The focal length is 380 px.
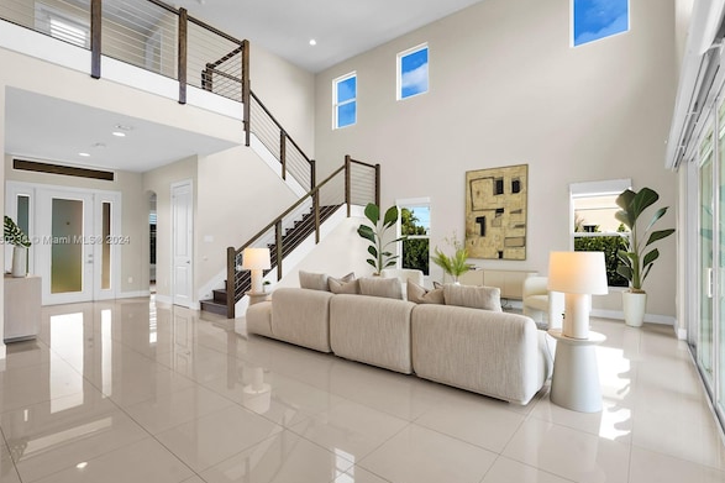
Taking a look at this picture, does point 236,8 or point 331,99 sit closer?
point 236,8

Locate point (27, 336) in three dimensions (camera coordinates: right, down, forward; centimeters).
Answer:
(-426, 121, 487)

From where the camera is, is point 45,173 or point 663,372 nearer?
point 663,372

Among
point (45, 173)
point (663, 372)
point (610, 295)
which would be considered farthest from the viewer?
point (45, 173)

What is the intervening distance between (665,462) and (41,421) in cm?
397

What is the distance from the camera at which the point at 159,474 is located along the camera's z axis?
79.6 inches

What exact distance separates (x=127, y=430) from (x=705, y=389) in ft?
14.7

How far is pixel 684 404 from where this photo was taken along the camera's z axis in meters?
2.88

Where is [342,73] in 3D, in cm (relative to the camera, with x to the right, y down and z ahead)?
(-51, -441, 991)

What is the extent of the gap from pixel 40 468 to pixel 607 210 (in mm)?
7394

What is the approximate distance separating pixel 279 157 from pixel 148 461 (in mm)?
7601

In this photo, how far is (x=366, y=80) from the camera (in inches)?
369

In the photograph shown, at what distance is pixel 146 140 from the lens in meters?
6.22

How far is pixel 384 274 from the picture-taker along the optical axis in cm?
759

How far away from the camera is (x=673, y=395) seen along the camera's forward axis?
304cm

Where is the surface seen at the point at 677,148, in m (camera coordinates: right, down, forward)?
(3.58, -1.05, 4.24)

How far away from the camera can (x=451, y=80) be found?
25.8 ft

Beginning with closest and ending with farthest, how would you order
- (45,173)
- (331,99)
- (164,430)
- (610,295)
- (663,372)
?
(164,430) → (663,372) → (610,295) → (45,173) → (331,99)

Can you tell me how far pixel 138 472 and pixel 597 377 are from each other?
3.09 meters

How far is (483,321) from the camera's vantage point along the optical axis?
2.96 meters

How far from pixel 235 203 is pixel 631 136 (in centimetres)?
708

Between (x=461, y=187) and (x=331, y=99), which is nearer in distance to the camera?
(x=461, y=187)

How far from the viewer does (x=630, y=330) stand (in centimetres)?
529
